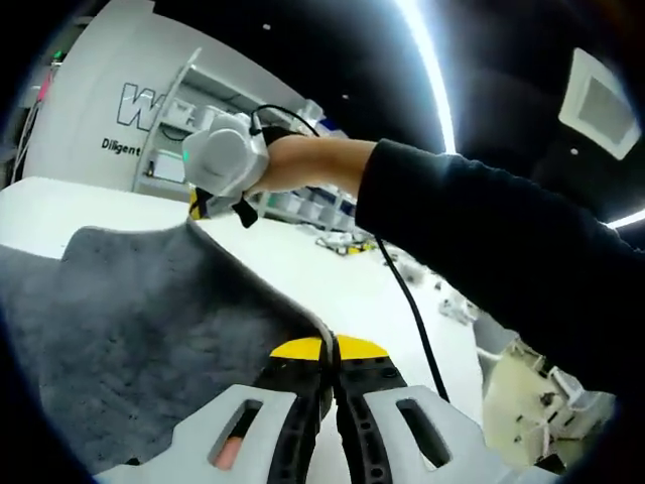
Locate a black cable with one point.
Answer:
(416, 314)

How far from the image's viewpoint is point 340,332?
1.094 ft

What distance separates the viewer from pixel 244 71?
2.02m

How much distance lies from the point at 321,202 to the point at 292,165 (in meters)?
4.05

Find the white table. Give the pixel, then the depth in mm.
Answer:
(334, 282), 582 mm

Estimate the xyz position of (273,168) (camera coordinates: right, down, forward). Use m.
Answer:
(-0.054, -0.075, 0.207)

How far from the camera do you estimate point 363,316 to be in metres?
0.43

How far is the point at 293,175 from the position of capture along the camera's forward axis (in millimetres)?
207

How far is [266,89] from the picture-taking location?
2415 millimetres

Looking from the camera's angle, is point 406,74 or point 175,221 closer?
point 175,221

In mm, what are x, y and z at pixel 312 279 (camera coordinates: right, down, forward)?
(-35, 97, 541)

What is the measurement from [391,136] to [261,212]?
9.781 feet

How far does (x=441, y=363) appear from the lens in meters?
0.31

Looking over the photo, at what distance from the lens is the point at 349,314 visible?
41.8 cm

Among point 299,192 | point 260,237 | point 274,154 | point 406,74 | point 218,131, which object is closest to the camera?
point 218,131

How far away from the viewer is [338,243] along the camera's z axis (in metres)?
1.04

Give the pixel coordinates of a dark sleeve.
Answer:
[484,232]

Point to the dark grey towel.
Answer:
(141, 323)

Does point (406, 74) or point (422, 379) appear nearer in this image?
point (422, 379)

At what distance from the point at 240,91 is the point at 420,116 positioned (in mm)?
2593

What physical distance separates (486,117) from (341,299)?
10.453 ft
